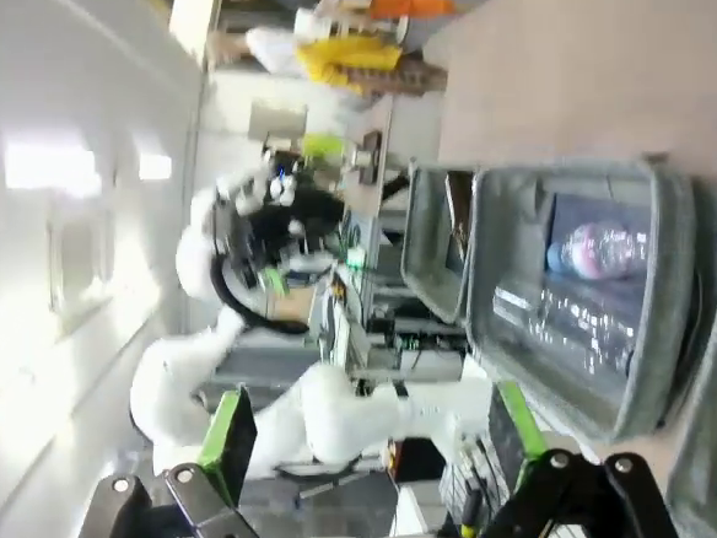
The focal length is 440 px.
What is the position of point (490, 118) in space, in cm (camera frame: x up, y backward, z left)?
(26.3, -71.9, -22.9)

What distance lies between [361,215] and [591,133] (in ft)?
6.72

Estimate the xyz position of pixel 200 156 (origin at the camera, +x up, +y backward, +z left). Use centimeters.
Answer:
(147.3, -541.2, 205.6)

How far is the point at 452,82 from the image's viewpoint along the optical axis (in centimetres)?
90.2

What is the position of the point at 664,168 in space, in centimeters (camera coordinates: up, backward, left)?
(7.2, -25.5, -21.7)

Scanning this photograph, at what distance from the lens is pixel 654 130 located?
350 millimetres

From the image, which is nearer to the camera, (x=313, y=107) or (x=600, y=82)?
(x=600, y=82)

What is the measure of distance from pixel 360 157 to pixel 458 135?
1723 mm

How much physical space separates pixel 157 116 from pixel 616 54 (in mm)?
4677

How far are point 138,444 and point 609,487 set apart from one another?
434.6cm

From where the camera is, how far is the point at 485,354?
51.0 cm

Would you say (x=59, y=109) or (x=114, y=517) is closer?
(x=114, y=517)

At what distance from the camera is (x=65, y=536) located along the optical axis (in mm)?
1980

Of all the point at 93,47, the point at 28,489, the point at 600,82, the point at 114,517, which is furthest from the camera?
the point at 93,47

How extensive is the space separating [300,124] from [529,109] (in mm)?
5395

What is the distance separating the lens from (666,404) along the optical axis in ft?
1.00

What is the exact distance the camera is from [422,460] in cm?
228.2

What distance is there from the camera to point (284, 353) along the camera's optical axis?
5.16 metres

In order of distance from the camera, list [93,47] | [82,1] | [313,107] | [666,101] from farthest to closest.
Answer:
[313,107] → [93,47] → [82,1] → [666,101]

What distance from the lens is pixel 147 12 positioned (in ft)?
11.03

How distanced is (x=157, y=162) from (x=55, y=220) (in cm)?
220.6

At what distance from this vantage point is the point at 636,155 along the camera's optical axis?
0.38m

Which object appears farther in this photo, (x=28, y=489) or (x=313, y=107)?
(x=313, y=107)
